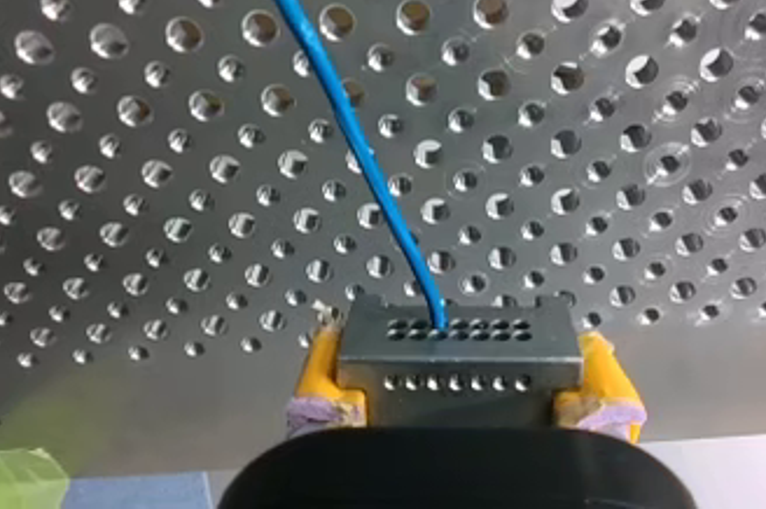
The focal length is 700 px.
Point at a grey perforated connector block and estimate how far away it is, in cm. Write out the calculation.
Position in the image: (477, 374)
Opposite edges: (339, 360), (580, 364)
Size in the image = √((580 - 339)² + (364 - 360)²) = 241 px
Real size ≈ 3.9 cm
Depth = focal length × real size / size in the image = 700 × 3.9 / 241 = 11.3 cm
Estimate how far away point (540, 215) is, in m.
0.22
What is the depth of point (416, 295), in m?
0.23
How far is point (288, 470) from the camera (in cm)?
7.9
